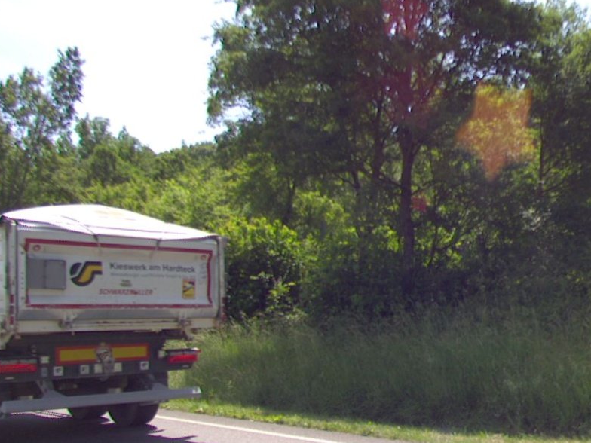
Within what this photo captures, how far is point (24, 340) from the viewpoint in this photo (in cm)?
948

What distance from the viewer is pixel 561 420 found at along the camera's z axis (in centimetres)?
1068

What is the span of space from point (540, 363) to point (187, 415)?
5.56 metres

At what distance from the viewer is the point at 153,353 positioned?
768 cm

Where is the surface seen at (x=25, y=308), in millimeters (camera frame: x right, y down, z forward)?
(-2635, 863, 7983)

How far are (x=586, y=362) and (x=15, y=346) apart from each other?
852 centimetres

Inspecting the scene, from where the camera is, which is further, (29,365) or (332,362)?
(332,362)

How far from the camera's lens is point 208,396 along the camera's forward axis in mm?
8747

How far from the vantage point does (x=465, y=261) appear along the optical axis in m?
21.6

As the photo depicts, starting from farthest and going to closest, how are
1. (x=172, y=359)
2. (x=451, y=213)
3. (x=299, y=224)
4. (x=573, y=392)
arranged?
(x=451, y=213), (x=573, y=392), (x=299, y=224), (x=172, y=359)

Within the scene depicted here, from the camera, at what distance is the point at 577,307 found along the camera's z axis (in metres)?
13.9

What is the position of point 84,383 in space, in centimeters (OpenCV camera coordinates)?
(-210, 161, 798)

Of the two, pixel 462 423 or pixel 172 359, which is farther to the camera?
pixel 462 423

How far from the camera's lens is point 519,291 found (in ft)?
51.6

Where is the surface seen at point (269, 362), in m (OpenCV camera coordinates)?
(-0.28, 1.56, 8.57)

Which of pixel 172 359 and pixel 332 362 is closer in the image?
pixel 172 359

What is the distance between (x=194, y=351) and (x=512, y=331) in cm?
756

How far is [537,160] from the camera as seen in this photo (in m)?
20.3

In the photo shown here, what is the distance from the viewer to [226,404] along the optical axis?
8794mm

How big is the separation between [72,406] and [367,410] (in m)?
6.73

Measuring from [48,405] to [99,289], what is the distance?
163cm

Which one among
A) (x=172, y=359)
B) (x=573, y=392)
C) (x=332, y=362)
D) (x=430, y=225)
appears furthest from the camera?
(x=430, y=225)

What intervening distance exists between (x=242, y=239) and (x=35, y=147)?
47.9 meters
